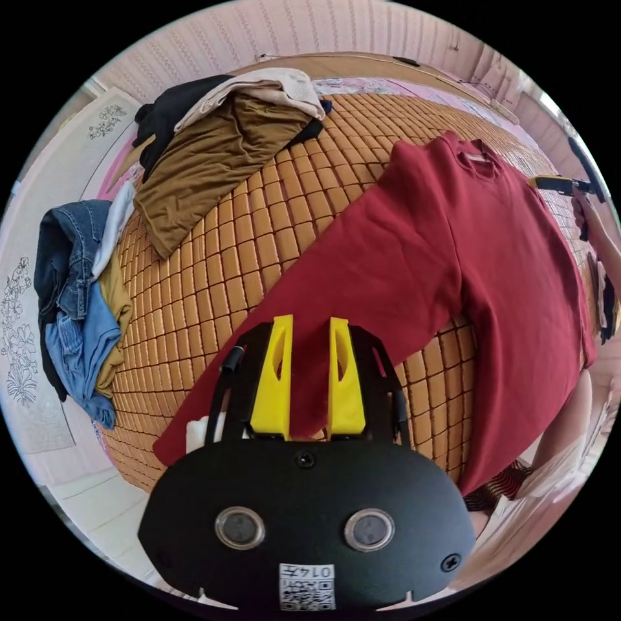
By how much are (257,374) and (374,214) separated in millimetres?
192

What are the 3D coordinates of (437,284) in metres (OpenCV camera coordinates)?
(0.131, -0.034, 0.163)

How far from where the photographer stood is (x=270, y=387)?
0.243 feet

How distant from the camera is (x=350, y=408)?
0.067m

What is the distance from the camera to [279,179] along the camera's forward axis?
7.85 inches

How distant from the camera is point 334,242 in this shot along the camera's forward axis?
0.588 feet

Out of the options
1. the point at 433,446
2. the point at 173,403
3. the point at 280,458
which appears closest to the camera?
the point at 280,458

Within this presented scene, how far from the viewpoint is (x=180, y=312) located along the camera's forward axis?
0.669 feet

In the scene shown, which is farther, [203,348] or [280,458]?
[203,348]

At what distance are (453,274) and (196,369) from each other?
31.2 centimetres

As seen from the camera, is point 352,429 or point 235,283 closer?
point 352,429

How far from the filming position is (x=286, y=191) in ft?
0.643

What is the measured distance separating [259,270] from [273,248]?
0.030 metres

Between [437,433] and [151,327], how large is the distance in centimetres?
40.9

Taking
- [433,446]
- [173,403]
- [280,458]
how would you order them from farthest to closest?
[173,403]
[433,446]
[280,458]

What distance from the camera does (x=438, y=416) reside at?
15.7cm

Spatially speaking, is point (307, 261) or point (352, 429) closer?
point (352, 429)

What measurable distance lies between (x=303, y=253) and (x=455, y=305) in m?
0.169

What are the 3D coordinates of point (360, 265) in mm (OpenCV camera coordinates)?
(48, -52, 175)

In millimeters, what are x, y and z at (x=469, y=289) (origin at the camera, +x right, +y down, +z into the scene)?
(164, -29, 146)

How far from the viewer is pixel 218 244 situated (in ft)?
0.663

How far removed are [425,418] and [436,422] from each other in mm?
18

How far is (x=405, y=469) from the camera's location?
0.041 m
